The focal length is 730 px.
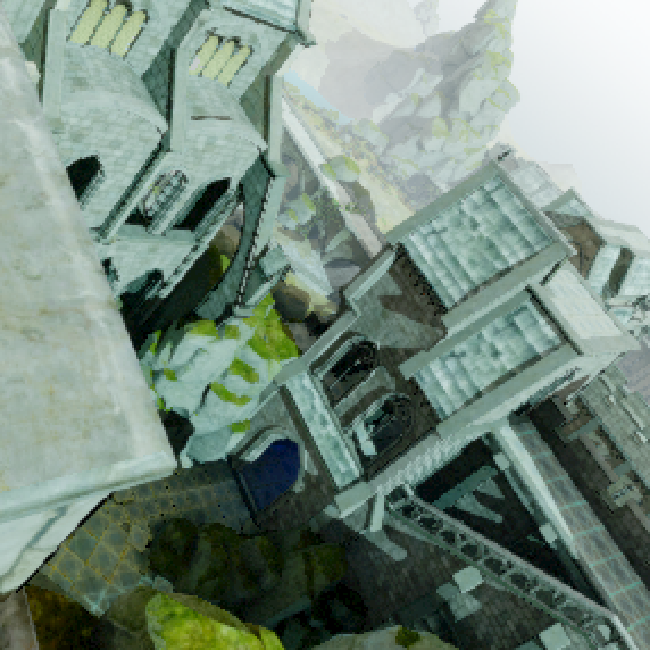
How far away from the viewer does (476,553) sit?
3519 centimetres

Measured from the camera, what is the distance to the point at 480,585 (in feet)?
113

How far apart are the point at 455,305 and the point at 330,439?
31.9 feet

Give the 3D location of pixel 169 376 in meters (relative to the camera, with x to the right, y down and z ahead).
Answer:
(-7.73, 2.27, 36.15)

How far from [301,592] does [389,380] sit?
1015 centimetres

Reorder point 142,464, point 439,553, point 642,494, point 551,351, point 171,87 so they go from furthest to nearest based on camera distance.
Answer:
point 642,494 > point 439,553 > point 551,351 > point 171,87 > point 142,464

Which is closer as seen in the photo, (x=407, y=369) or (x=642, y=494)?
(x=407, y=369)

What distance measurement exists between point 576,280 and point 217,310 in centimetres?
1785

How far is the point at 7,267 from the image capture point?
180 cm

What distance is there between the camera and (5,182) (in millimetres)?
1945

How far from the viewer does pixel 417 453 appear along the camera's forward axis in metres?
35.0

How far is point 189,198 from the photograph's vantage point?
1332 inches

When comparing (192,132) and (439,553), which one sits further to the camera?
(439,553)

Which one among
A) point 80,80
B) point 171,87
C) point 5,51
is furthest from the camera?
point 171,87

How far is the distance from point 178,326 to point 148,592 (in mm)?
22005

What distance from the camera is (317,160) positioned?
2903 inches

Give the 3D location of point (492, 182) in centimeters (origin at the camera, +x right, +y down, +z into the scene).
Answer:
(762, -676, 3394)

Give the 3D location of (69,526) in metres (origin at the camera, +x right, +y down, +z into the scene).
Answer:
(-0.66, 0.49, 1.93)

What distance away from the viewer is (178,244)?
36.1 meters

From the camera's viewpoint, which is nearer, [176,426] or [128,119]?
[128,119]

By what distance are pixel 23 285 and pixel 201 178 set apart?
3238cm

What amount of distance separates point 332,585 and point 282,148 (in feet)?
156

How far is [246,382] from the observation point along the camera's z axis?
37.1 m
